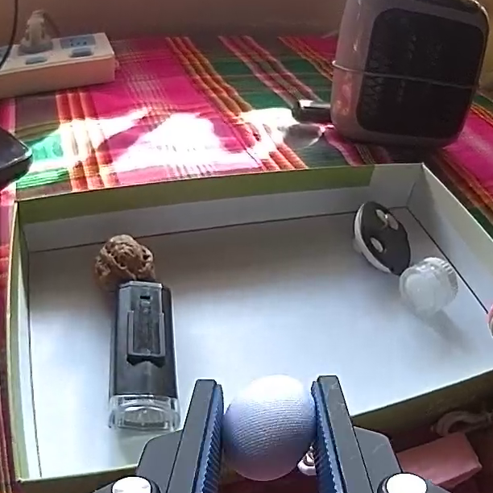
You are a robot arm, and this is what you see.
**Which would a lidar pulse from the camera bounce back from sooner: the black lighter or the pale blue ball?**
the pale blue ball

**If the black lighter were moved slightly leftward in the frame, would it get farther from the white cap located at (428,284) in the image?**
yes

**Would the black lighter need a longer hook than the pale blue ball to pull it in to the camera?**
yes

**If this photo were mirrored left to right, would the walnut end up on the left half?**
no

**Which direction, right or left from the camera's perspective, does the black disc travel if someone pushes it directly toward the walnut?**
left

**Does dragging the open green-and-white box located at (39,363) rightward take it away from the middle of the image?**
no

